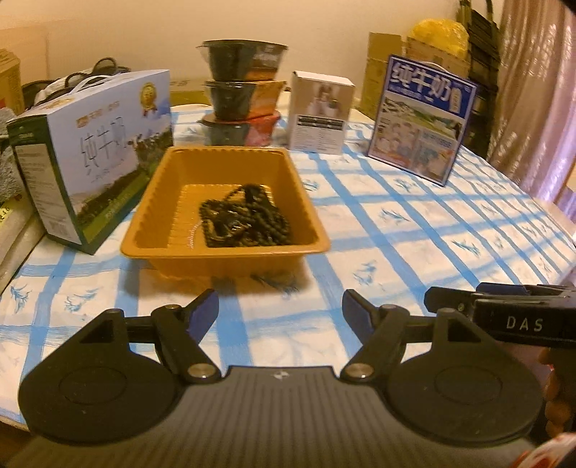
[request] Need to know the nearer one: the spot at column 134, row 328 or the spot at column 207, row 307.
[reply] The spot at column 134, row 328
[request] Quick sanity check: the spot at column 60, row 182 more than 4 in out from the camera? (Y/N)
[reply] Y
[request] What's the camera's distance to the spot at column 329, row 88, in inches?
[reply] About 21.0 in
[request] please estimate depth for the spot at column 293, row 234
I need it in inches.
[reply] About 13.5 in
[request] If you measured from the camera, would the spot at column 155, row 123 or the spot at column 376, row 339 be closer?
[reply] The spot at column 376, row 339
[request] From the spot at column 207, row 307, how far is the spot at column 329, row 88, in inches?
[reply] About 22.1 in
